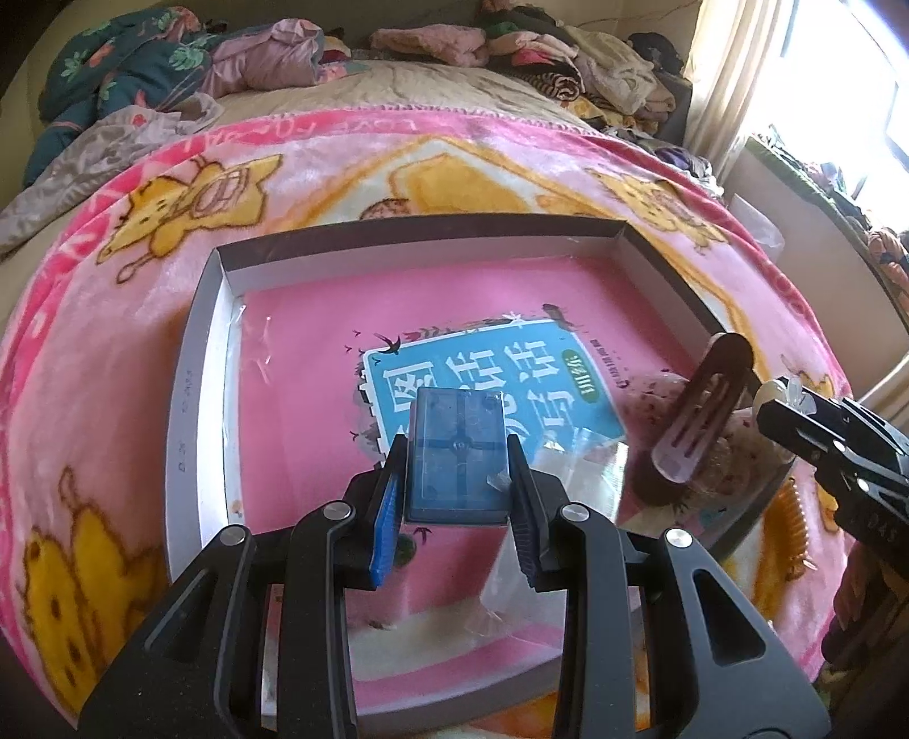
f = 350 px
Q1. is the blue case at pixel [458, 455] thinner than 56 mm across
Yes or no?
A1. yes

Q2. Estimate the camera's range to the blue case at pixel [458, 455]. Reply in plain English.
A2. Somewhere near 100 mm.

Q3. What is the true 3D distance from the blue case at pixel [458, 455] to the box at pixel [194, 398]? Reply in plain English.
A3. Looks like 113 mm.

